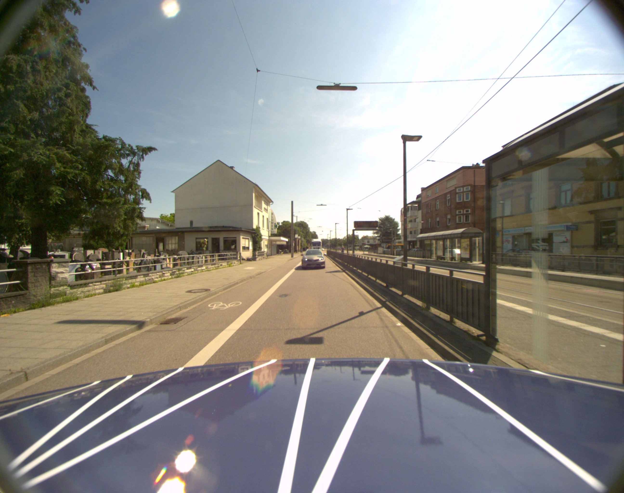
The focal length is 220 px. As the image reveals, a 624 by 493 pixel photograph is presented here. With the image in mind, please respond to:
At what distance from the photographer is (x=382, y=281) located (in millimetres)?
8017

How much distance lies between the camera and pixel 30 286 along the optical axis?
5.08 metres

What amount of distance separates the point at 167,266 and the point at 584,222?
31871 millimetres

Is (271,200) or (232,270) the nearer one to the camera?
(232,270)

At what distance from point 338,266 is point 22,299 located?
15452 millimetres

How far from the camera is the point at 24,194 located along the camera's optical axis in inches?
346

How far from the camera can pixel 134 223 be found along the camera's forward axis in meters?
10.3

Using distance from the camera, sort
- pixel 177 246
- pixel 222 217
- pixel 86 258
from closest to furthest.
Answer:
pixel 86 258, pixel 177 246, pixel 222 217

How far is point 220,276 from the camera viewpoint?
12155 millimetres

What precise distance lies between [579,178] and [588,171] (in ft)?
0.56

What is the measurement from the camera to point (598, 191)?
298 cm

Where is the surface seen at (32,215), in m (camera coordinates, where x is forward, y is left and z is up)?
(8.15, 10.44, 1.25)

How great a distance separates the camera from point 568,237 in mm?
20324

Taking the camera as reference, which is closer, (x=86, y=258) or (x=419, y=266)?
(x=86, y=258)

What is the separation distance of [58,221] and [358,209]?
21398 mm

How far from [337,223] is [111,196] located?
2244 cm

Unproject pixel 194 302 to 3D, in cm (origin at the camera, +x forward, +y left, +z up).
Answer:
(662, 359, -161)

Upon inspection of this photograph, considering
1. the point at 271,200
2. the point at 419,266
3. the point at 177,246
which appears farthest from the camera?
the point at 271,200

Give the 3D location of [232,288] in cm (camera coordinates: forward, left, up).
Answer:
(926, 341, -167)

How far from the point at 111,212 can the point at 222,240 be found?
15655 millimetres

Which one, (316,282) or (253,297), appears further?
(316,282)

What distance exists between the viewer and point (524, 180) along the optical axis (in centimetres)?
260

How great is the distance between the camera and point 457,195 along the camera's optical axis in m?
35.5
